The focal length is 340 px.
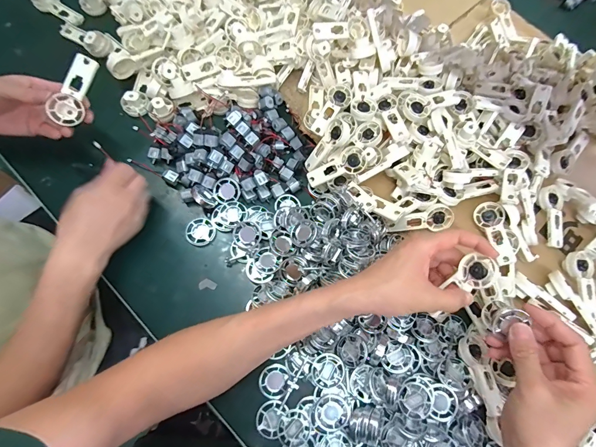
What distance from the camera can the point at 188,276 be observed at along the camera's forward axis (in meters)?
0.482

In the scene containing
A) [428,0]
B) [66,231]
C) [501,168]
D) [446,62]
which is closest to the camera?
[66,231]

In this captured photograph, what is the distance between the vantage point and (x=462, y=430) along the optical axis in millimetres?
395

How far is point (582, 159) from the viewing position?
56.0 cm

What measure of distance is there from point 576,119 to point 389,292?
0.427 metres

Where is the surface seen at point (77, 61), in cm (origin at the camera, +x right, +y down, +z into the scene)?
(-28.2, -20.8, 46.0)

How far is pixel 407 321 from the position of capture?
0.431 metres

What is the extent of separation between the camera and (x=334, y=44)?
22.28 inches

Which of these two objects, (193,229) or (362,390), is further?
(193,229)

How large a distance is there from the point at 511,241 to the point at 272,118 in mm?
400

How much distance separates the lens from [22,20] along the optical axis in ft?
2.107

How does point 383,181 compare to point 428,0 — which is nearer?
point 383,181

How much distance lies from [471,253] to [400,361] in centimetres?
16.3

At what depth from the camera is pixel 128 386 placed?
32.2 cm

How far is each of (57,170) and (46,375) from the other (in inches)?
11.45

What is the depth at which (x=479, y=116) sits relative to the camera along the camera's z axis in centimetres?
51.1

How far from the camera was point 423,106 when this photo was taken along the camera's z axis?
1.590 feet

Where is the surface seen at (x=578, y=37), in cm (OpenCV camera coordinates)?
(64.7, -42.8, 71.9)

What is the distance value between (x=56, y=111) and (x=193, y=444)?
1.623ft

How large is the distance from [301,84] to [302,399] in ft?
1.546

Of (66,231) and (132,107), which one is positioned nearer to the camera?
(66,231)

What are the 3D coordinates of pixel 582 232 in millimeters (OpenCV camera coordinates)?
(444, 14, 486)

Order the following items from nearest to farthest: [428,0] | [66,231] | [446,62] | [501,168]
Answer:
[66,231]
[501,168]
[446,62]
[428,0]
